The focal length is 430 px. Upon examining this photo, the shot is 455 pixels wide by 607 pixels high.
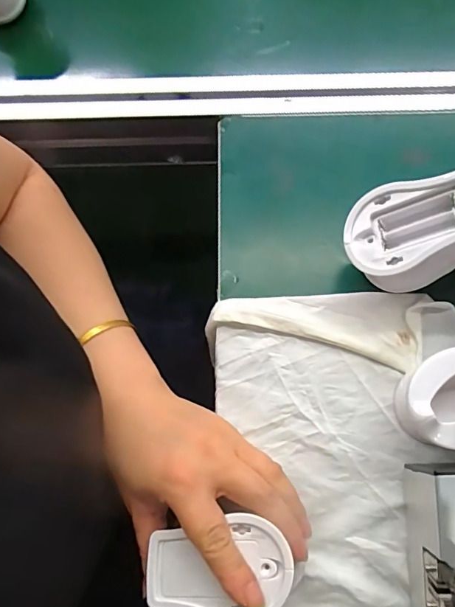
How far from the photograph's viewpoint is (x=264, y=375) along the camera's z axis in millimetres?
327

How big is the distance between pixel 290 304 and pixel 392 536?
0.621 ft

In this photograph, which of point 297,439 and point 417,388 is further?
point 297,439

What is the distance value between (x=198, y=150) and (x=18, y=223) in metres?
0.173

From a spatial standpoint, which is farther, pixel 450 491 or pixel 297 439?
pixel 297 439

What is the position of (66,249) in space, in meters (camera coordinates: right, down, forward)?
(-0.117, -0.035, 0.368)

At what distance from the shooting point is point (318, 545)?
28.0cm

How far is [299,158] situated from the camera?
47.7 cm

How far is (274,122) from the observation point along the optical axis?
17.43 inches

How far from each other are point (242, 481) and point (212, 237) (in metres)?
0.882

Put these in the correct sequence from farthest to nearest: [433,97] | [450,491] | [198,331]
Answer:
[198,331] > [433,97] > [450,491]

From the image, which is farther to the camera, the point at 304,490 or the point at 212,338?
the point at 212,338

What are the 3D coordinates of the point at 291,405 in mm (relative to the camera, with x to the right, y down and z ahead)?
(51, 80, 314)

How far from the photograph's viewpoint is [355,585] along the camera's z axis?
0.262 metres

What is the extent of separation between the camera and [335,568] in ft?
0.888

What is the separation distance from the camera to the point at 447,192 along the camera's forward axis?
10.61 inches

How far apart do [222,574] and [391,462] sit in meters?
0.144

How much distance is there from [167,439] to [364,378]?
15.1 centimetres

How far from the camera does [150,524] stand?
271 millimetres

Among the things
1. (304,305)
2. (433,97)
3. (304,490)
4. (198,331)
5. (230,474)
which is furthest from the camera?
(198,331)

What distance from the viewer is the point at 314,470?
0.297m

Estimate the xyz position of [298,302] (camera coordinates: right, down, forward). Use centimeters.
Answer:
(5.9, 0.2, 33.6)

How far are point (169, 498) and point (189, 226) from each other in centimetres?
90.5
